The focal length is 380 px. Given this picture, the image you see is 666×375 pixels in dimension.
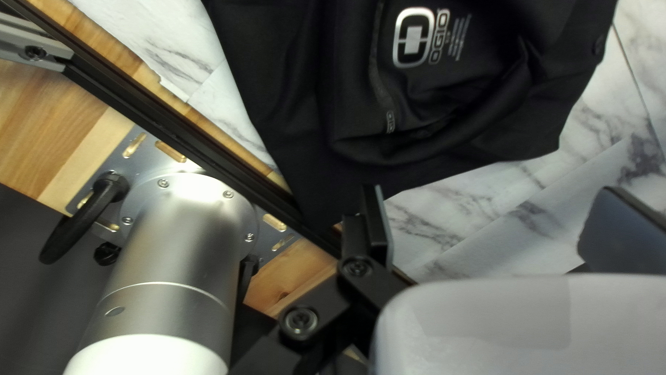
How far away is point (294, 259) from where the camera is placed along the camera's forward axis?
41.8 centimetres

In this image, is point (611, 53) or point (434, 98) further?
point (611, 53)

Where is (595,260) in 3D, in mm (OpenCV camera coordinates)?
(99, 27, 144)

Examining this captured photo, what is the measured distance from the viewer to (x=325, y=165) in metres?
0.326

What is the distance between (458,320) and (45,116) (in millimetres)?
341

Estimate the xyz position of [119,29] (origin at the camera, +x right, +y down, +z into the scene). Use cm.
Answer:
(-14.5, -10.8, 25.6)

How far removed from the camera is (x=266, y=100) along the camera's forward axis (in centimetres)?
28.5

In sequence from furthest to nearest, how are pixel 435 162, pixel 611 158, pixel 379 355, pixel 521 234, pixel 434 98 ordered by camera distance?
pixel 521 234 → pixel 611 158 → pixel 435 162 → pixel 434 98 → pixel 379 355

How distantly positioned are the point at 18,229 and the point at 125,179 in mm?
132

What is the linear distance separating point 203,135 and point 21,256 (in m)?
0.237

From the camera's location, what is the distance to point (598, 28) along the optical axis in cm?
24.9

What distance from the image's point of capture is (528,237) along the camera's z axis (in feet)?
1.424

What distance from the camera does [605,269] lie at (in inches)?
5.42

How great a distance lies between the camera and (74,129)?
301 millimetres

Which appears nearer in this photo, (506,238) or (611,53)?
(611,53)

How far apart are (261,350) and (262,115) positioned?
0.226m

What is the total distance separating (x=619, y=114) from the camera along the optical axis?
348 mm

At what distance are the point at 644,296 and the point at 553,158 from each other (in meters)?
0.333

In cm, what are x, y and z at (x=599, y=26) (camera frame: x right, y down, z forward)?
(17.2, -10.4, 24.9)

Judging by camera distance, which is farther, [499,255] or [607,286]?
[499,255]

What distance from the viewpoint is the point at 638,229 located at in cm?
12.5

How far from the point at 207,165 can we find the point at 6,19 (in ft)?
0.508

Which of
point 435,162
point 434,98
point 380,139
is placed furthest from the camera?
point 435,162
